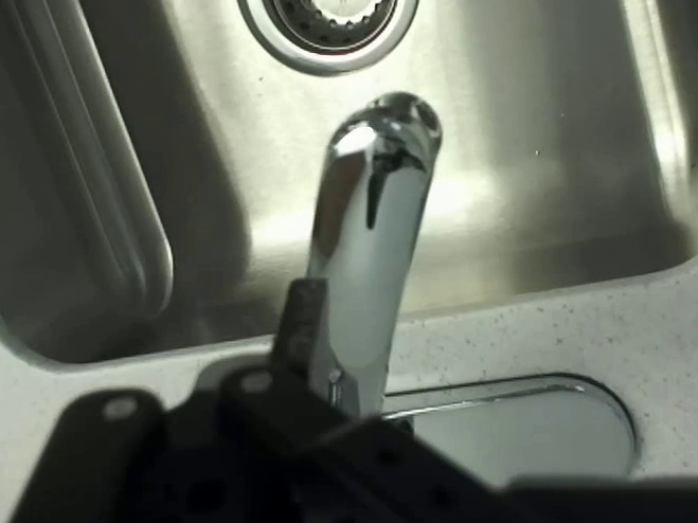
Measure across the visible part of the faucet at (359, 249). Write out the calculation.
Physical size ≈ 2.5 cm
Opposite edges: (312, 239), (410, 261)
Size in pixels = sqrt((410 - 312)^2 + (261 - 239)^2) = 100 px
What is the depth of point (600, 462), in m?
0.344
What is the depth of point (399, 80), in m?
0.490
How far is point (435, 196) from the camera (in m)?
0.503
